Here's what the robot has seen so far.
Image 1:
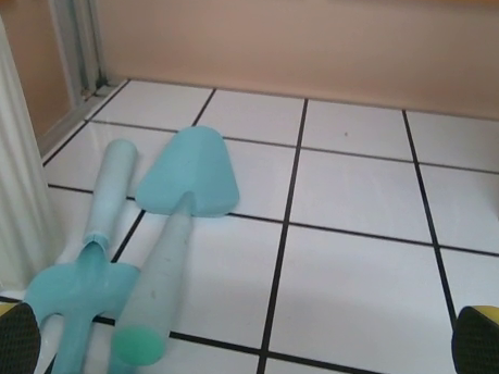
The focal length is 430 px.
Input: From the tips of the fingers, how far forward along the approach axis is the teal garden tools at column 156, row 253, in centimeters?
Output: 13.2 centimeters.
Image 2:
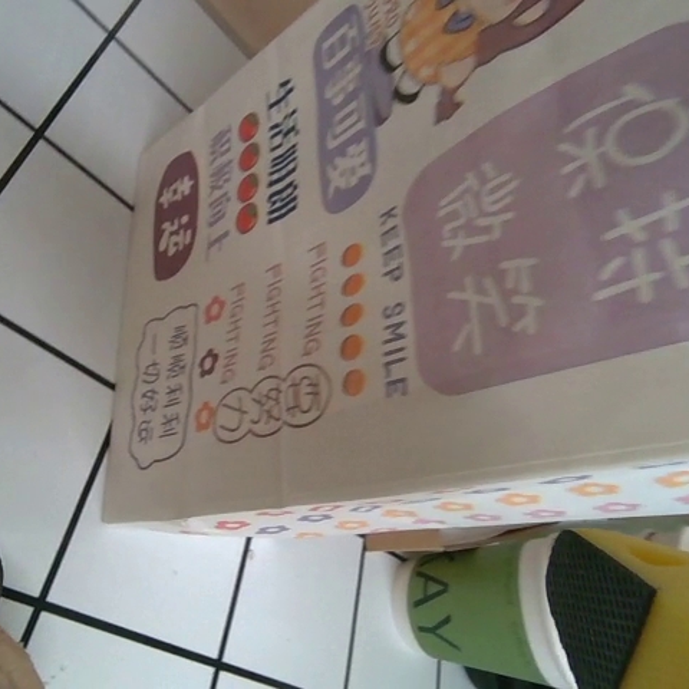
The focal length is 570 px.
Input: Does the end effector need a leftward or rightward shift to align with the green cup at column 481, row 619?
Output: Right.
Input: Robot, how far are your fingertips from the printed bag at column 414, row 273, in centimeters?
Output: 10.1 centimeters.
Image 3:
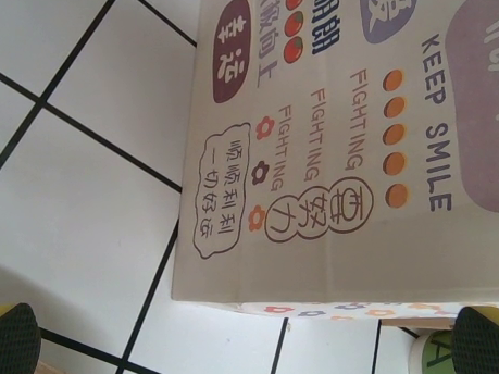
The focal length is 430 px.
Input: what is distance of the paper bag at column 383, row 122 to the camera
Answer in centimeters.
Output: 15.8 centimeters.
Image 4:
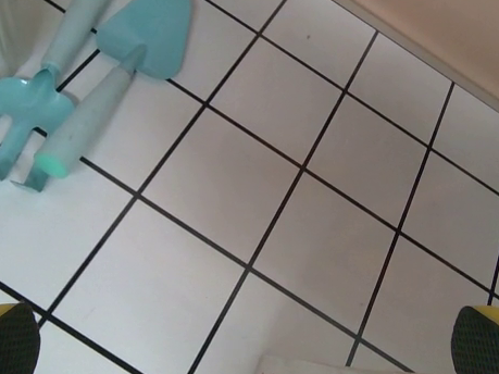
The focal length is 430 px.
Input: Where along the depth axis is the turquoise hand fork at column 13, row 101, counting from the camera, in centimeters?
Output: 31.4 centimeters.
